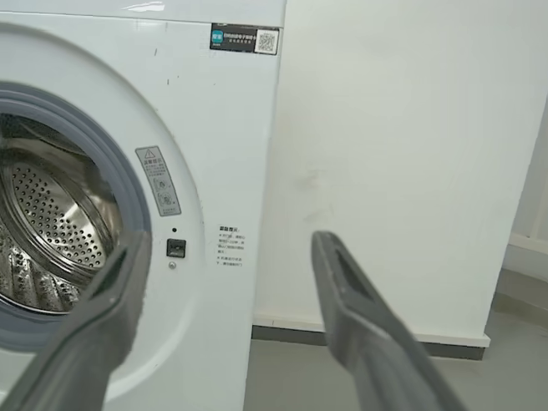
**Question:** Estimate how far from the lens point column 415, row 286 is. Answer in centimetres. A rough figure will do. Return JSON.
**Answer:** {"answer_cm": 115}

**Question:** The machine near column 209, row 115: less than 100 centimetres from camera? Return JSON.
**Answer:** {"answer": true}

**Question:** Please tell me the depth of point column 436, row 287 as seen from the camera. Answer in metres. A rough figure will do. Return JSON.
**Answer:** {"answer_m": 1.15}

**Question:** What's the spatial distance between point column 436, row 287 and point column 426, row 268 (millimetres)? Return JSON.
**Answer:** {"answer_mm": 64}

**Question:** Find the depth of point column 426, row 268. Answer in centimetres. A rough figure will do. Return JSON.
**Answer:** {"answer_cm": 114}

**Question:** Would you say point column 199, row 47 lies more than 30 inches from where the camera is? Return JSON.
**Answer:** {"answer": false}

